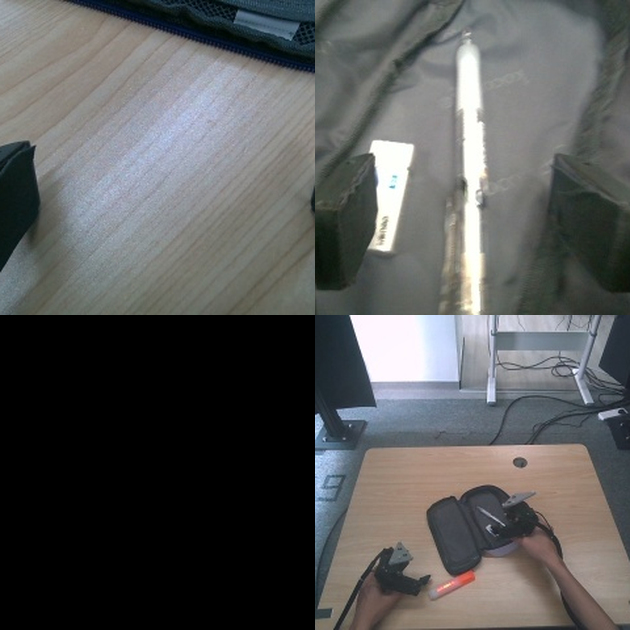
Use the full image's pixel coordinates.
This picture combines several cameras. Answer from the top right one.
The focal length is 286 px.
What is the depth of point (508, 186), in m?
0.112
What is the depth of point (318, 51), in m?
0.128
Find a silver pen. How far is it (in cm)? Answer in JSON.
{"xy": [470, 138], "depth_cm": 11.9}
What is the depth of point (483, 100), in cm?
13.1
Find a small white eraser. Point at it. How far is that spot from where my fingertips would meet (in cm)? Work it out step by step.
Where the fingertips would meet: at (461, 179), depth ~ 11.2 cm
Small white eraser: at (391, 193), depth ~ 10.9 cm
Ahead = object depth - fingertip depth = 10.9 - 11.2 = -0.3 cm
Right of the fingertips ~ -2.7 cm
Down from the fingertips ~ 0.5 cm
Total distance = sqrt(ahead**2 + right**2 + down**2) = sqrt((-0.3)**2 + (-2.7)**2 + 0.5**2) = 2.8 cm
